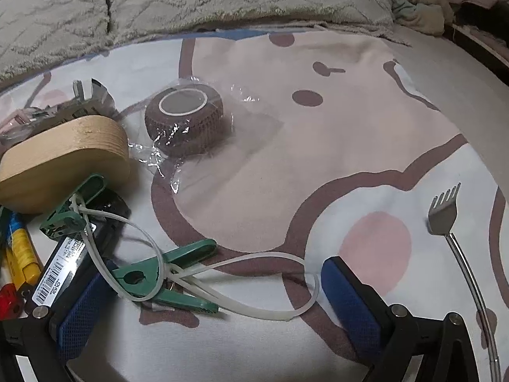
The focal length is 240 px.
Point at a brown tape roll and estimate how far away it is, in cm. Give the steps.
Pixel: (184, 115)
Endpoints: (145, 125), (223, 114)
Apparent size = sqrt((223 - 145)^2 + (125 - 114)^2) = 79 px
Actual size: about 4.5 cm
Distance = focal length * actual size / apparent size = 240 * 4.5 / 79 = 13.7 cm
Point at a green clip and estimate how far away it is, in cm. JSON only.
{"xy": [139, 279], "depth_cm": 9.4}
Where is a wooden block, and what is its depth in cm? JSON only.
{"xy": [39, 171], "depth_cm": 9.3}
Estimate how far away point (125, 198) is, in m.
0.122
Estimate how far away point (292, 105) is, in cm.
16.2
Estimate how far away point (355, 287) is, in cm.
7.2
